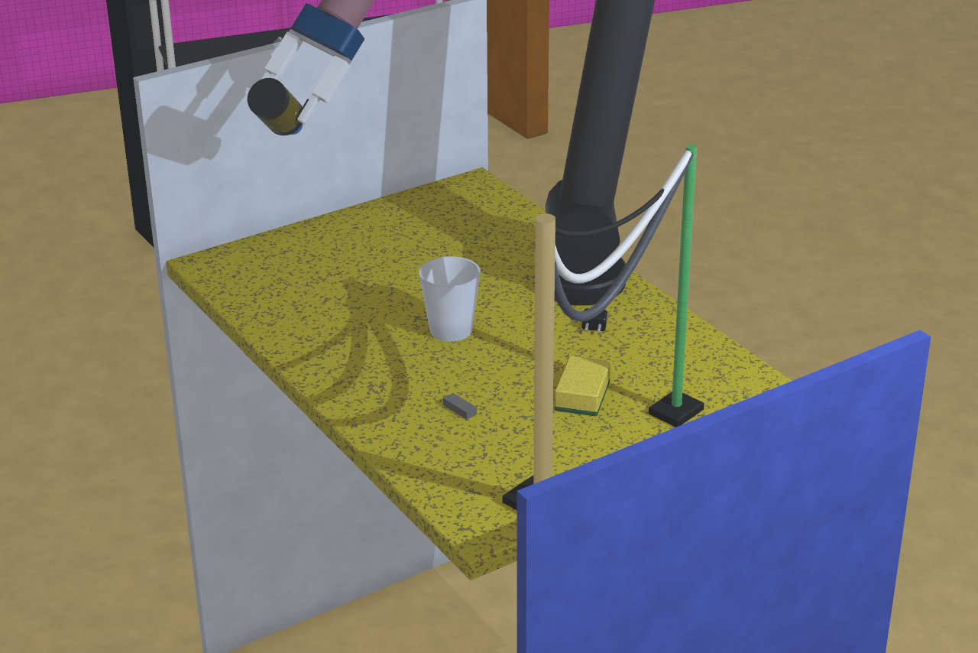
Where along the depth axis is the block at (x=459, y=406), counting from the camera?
2.50 m.
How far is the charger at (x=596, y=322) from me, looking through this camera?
2.69 m.
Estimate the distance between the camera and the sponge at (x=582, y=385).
2.51 m.
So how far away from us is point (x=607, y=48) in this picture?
2.57 m.
